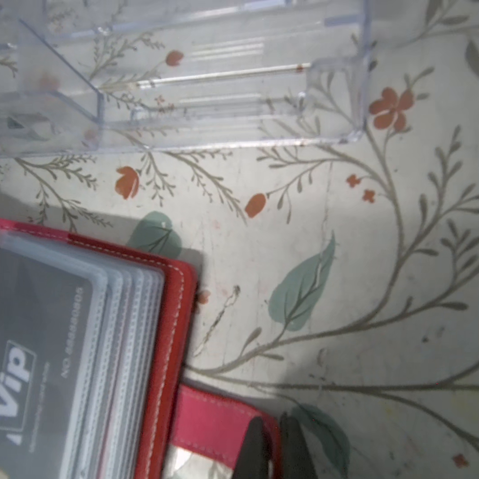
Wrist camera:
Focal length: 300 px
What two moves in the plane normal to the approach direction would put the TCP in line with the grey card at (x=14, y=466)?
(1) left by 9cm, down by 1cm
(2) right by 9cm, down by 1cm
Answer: (1) left by 9cm, down by 1cm
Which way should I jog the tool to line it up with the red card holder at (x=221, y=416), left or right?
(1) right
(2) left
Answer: (2) left
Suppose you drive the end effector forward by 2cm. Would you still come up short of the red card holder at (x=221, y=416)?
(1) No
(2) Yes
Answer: (1) No
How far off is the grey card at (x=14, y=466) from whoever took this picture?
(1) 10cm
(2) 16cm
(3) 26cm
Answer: (1) 10cm
